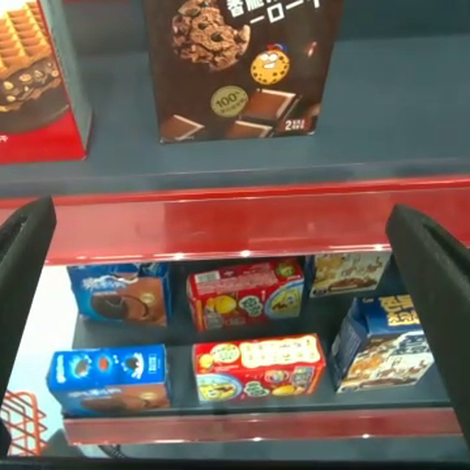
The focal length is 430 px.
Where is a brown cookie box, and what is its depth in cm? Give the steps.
Position in the image: (193, 71)
Endpoints: (152, 71), (327, 71)
Span in the image = 327 - 152 = 175 px
True span ≈ 8.7 cm
Distance from the camera = focal length × true span / span in the image = 430 × 8.7 / 175 = 21.4 cm
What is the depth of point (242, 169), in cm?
22.7
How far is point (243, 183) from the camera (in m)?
0.227
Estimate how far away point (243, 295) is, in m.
0.562
